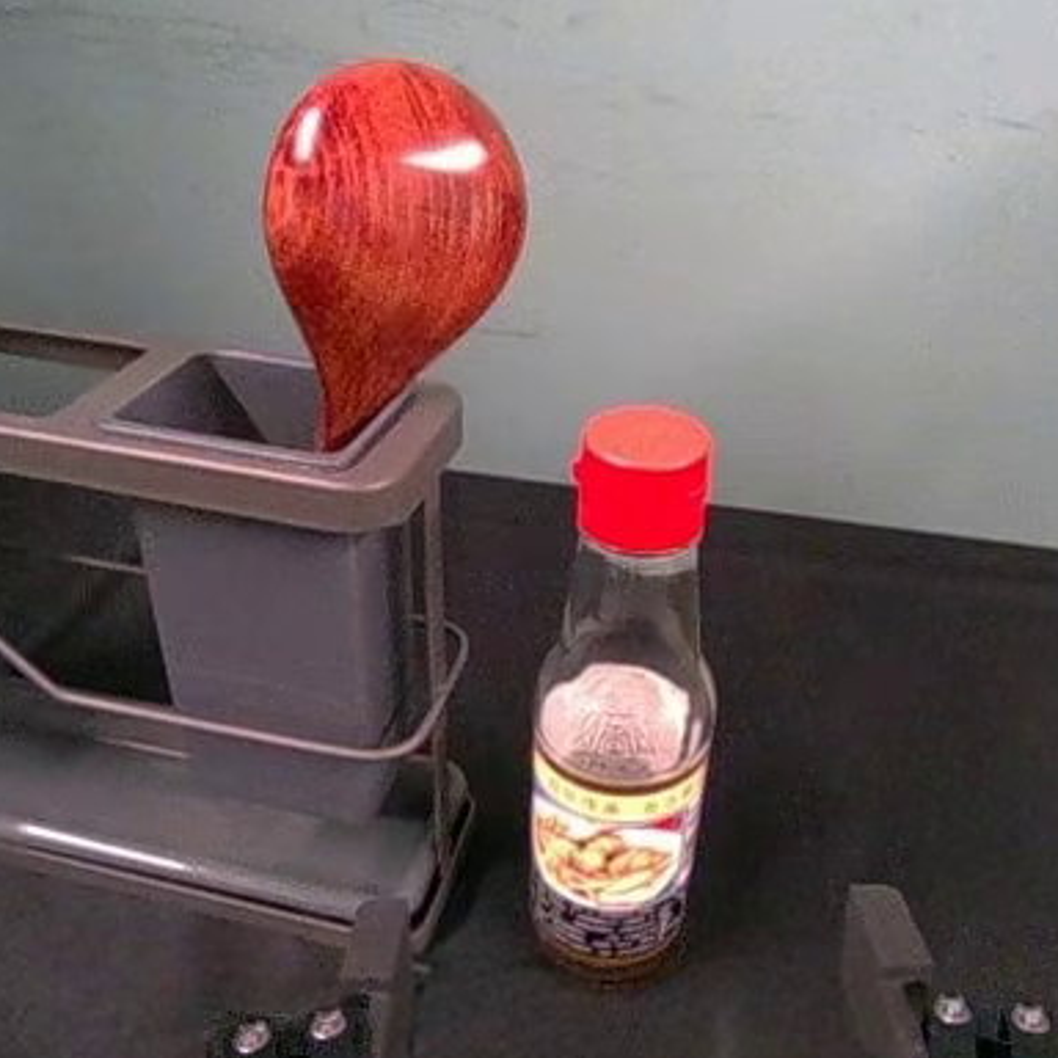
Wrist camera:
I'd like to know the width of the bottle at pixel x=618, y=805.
Best guess: 4.3 cm.
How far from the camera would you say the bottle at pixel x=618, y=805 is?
The bottle at pixel x=618, y=805 sits about 26.6 cm away.
